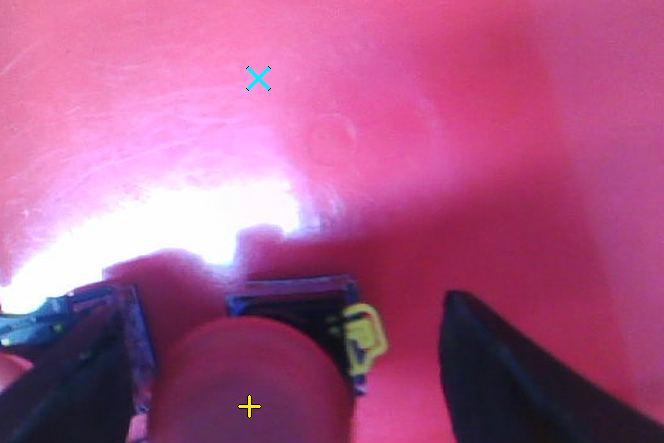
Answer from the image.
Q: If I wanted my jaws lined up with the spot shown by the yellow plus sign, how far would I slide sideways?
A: 0.8cm left.
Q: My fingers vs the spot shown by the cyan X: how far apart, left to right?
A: 1.0cm left.
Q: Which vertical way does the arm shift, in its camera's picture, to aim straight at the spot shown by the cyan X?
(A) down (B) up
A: B
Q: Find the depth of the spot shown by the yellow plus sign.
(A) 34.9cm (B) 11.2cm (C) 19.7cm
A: B
